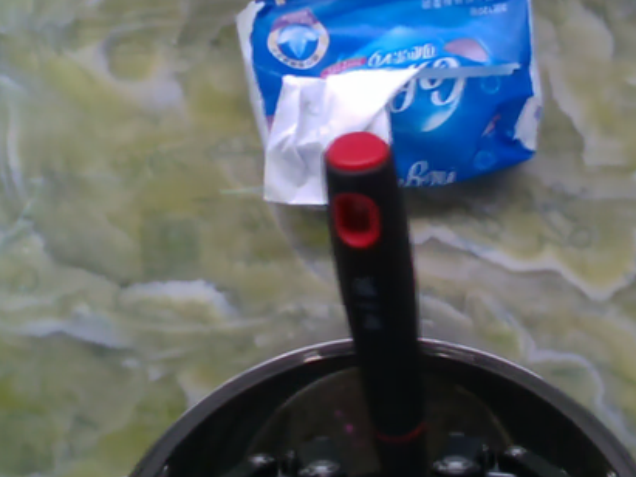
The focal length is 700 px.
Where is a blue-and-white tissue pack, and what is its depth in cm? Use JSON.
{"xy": [443, 34], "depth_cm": 34.8}
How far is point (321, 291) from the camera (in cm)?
39.8
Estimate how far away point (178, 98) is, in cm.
38.3
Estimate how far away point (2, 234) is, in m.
0.385
